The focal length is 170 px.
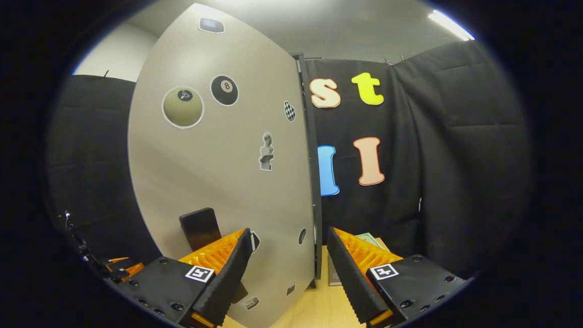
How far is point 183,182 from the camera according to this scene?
129mm

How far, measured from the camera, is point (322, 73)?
2.908 ft

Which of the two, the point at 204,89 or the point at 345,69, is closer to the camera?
the point at 204,89

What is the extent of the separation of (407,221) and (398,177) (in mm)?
336

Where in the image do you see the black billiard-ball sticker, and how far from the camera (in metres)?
(224, 90), 0.178 metres

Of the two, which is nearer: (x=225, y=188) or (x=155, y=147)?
(x=155, y=147)

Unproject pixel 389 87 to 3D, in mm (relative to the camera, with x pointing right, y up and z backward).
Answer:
(649, 573, -812)

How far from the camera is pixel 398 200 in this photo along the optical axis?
803mm

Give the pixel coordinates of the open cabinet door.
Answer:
[225, 180]

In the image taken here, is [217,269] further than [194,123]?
No

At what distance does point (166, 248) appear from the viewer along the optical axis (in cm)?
9.2

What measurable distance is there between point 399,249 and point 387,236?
0.19 metres

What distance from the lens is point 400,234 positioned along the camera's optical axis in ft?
2.58

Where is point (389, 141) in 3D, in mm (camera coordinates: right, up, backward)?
(587, 150, -836)

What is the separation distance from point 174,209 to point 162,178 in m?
0.03

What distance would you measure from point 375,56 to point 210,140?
1.28 meters

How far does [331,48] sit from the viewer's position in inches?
33.72

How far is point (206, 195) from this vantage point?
152mm

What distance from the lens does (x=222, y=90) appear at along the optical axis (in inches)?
6.91
